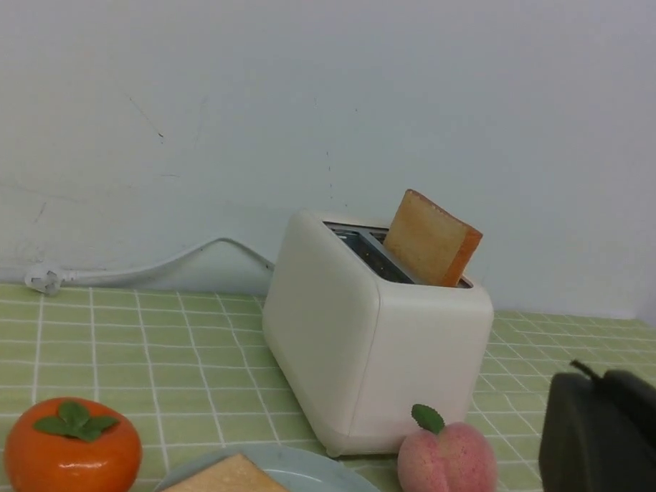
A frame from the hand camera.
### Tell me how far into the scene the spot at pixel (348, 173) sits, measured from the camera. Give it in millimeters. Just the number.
821

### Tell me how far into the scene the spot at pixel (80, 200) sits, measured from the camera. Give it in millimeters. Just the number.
730

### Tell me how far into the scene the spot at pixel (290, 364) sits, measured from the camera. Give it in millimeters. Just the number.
611

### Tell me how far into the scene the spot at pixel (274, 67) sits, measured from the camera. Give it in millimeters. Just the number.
736

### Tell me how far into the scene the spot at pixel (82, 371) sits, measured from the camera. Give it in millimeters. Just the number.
598

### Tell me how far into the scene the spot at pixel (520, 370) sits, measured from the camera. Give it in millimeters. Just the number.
854

